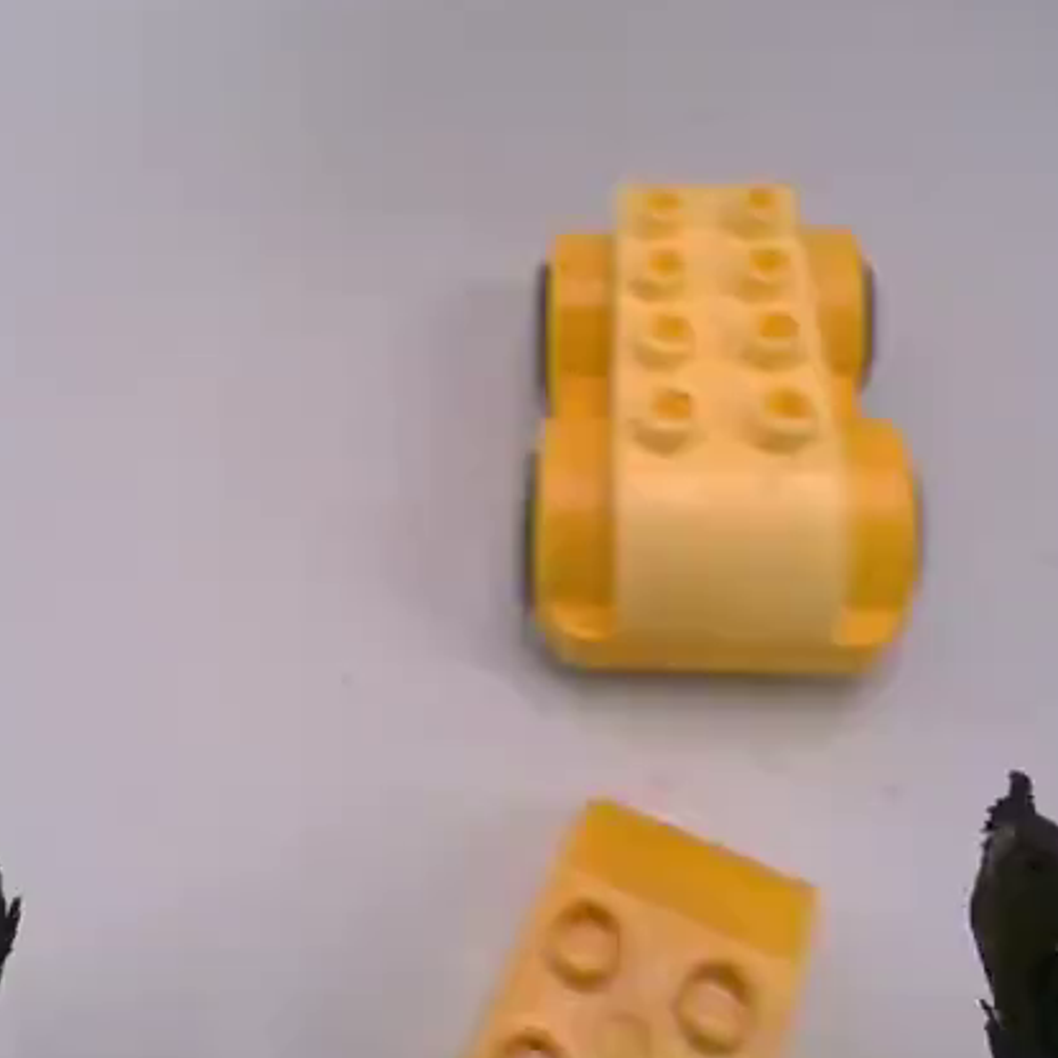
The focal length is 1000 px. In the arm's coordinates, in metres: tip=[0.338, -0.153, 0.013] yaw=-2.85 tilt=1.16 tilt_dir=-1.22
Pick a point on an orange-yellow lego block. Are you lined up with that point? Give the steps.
Orange-yellow lego block: at (648, 995)
Where the gripper would land, going straight down: (529, 966)
Offset right in the picture ≈ 0.014 m
Offset up in the picture ≈ -0.003 m
Picture right, in the arm's axes = (cos(yaw), sin(yaw)) = (cos(-2.85), sin(-2.85)) = (-0.958, -0.287)
Picture up, in the arm's axes = (-sin(yaw), cos(yaw)) = (0.287, -0.958)
Move = offset right × picture right + offset up × picture up = 0.014 × (-0.958, -0.287) + (-0.003) × (0.287, -0.958) = (-0.014, -0.001) m
Goal = tip + move = (0.338, -0.153) + (-0.014, -0.001) = (0.324, -0.154) m
Length of the move = √((-0.014)² + (-0.001)²) = 0.014 m
Lined up (within 0.02 m)? 0.014 < 0.02, so yes
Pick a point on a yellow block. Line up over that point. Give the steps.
Yellow block: at (722, 506)
Where the gripper would land, going straight down: (529, 966)
Offset right in the picture ≈ 0.030 m
Offset up in the picture ≈ 0.055 m
Picture right, in the arm's axes = (cos(yaw), sin(yaw)) = (cos(-2.85), sin(-2.85)) = (-0.958, -0.287)
Picture up, in the arm's axes = (-sin(yaw), cos(yaw)) = (0.287, -0.958)
Move = offset right × picture right + offset up × picture up = 0.030 × (-0.958, -0.287) + 0.055 × (0.287, -0.958) = (-0.013, -0.061) m
Goal = tip + move = (0.338, -0.153) + (-0.013, -0.061) = (0.325, -0.214) m
Length of the move = √((-0.013)² + (-0.061)²) = 0.062 m
Lined up before the move (within 0.02 m)? 0.062 ≥ 0.02, so no
